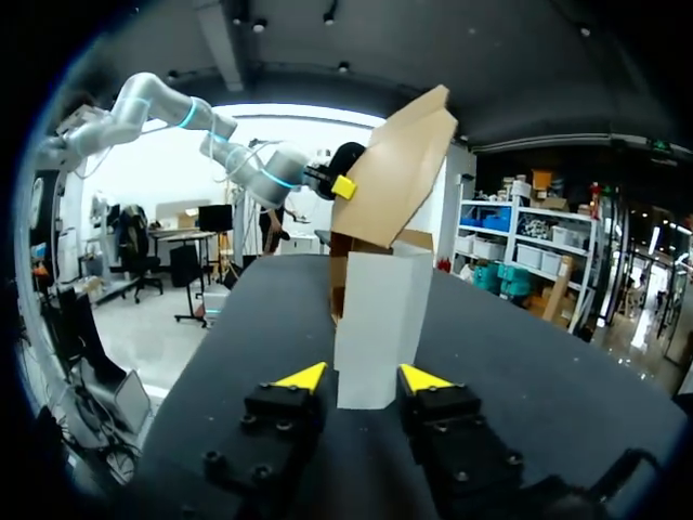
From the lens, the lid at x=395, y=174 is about 18.4 cm away.
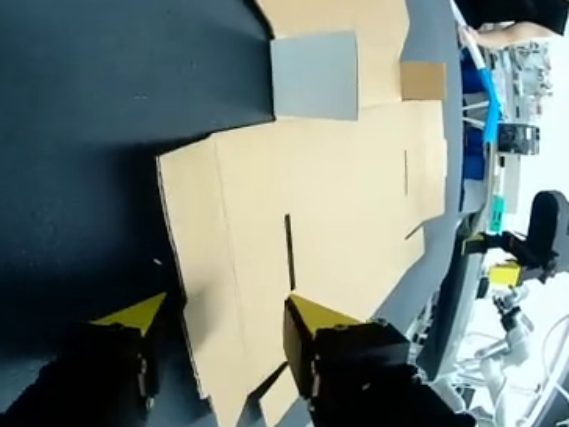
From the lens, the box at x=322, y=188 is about 18.7 cm away.
